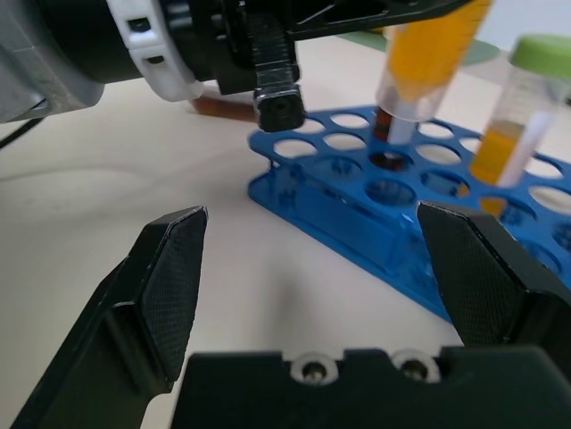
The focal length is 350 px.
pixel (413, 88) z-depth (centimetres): 19.9
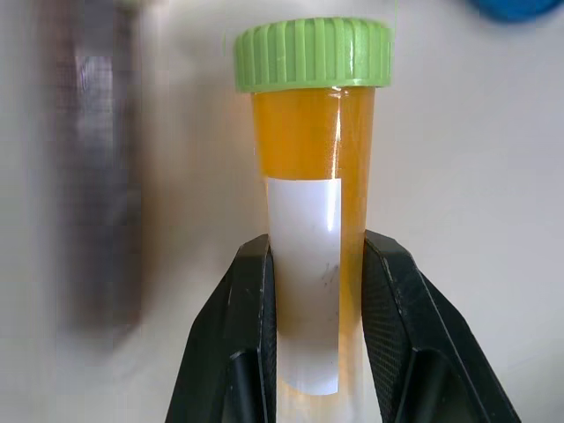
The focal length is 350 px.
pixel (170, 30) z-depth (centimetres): 9.7
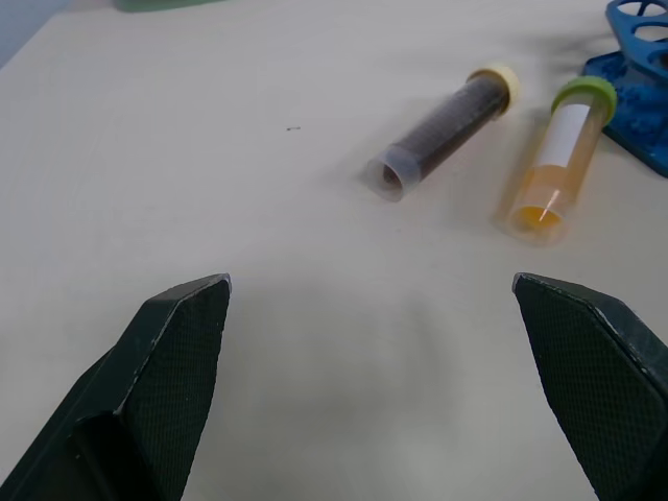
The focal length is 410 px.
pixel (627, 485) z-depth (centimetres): 6.3
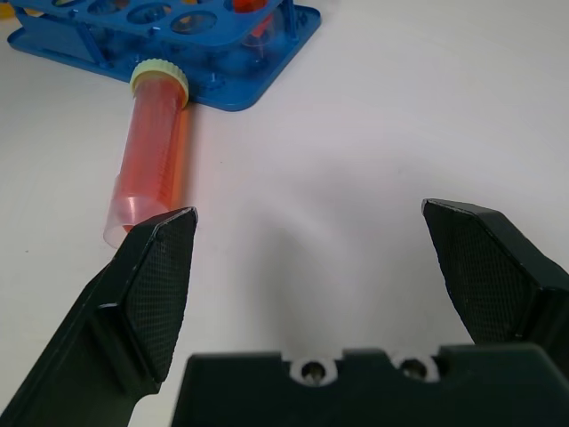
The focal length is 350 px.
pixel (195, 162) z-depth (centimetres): 19.4
